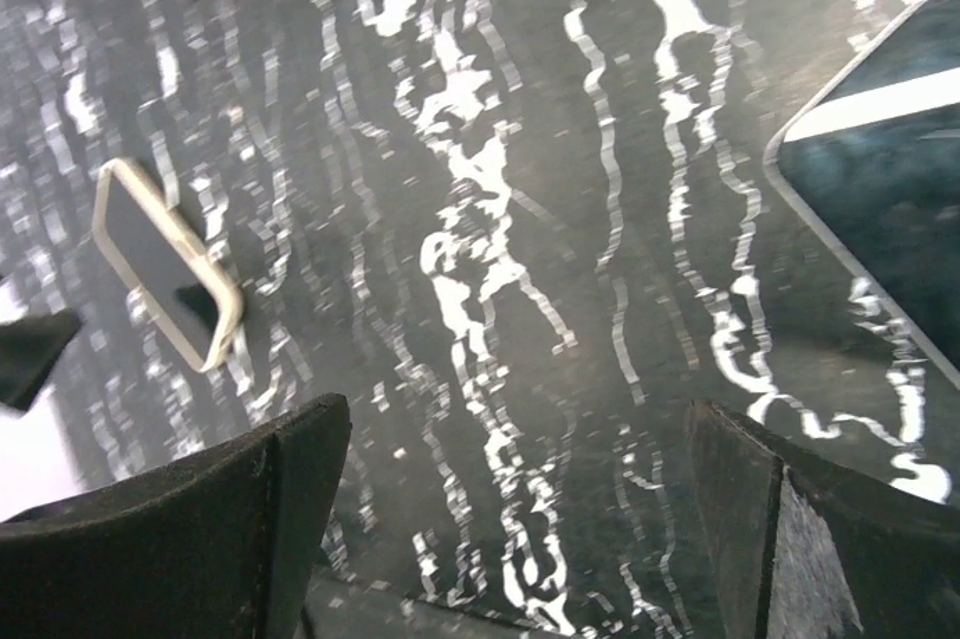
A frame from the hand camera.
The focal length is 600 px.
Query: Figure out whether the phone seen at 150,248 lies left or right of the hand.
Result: Left, I think.
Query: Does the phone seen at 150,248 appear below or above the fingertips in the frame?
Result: In the frame, the phone seen at 150,248 is above the fingertips.
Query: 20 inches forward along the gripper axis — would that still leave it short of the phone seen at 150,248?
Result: No
